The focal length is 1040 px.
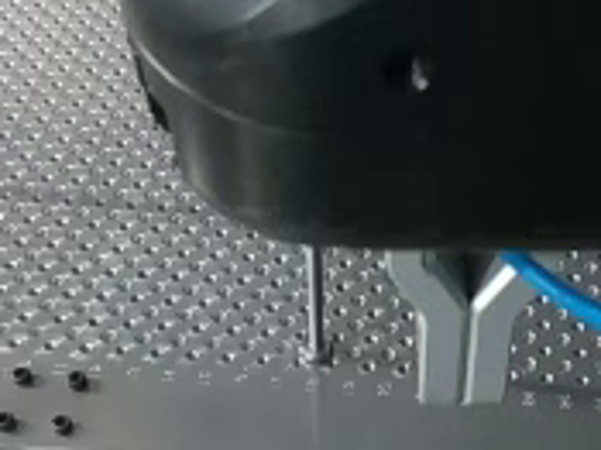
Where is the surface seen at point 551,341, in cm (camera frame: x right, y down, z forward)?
(14.4, 6.7, 58.9)

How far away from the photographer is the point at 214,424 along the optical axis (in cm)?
55.5

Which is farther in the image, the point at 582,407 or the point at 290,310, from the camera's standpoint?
the point at 290,310

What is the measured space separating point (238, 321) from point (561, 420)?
193 mm

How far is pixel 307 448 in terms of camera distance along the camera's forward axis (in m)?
0.541

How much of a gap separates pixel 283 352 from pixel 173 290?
0.272ft

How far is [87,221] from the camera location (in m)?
0.674

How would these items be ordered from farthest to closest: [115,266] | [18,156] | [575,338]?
[18,156], [115,266], [575,338]

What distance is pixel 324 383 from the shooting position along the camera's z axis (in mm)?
572

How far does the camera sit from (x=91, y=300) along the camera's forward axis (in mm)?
624

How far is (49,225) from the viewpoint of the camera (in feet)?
2.209

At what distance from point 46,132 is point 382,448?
0.347m

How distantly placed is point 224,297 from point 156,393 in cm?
7.9

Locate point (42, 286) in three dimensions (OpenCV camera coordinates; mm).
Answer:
(-152, 37, 633)

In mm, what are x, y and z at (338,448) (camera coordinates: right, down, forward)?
(19, 117, 540)

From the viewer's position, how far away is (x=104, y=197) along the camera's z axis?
2.265ft

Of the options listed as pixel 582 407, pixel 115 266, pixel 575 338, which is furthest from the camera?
pixel 115 266

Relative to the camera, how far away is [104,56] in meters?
0.807

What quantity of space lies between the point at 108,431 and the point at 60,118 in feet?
0.908

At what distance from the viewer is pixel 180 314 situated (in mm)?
614

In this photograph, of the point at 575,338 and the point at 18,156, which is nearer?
the point at 575,338

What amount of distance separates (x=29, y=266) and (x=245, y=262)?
0.130 meters
